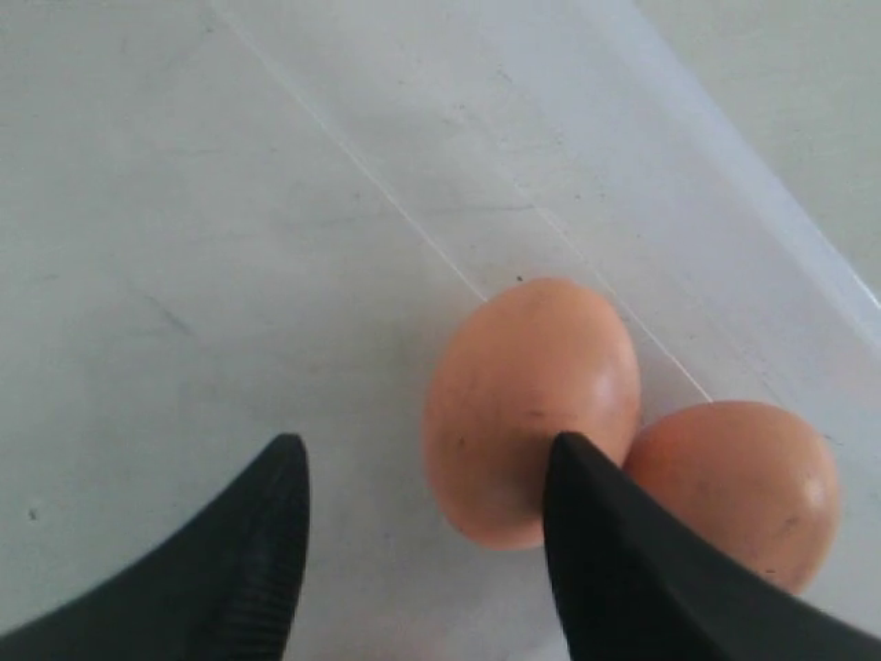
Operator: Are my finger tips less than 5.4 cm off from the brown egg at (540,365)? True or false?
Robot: true
